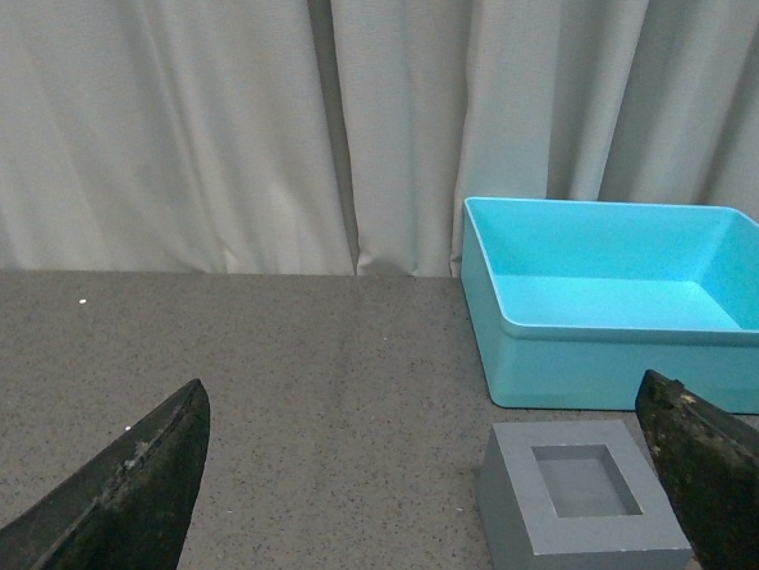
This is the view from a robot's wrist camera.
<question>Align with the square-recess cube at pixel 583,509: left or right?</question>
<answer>right</answer>
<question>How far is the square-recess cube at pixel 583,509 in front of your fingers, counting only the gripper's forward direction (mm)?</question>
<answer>124</answer>
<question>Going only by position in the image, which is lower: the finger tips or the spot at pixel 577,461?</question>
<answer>the spot at pixel 577,461</answer>
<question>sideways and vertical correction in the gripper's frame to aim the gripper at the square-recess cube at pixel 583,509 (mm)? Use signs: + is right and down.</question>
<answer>(121, 198)</answer>
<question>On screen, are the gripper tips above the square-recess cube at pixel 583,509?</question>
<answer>yes</answer>
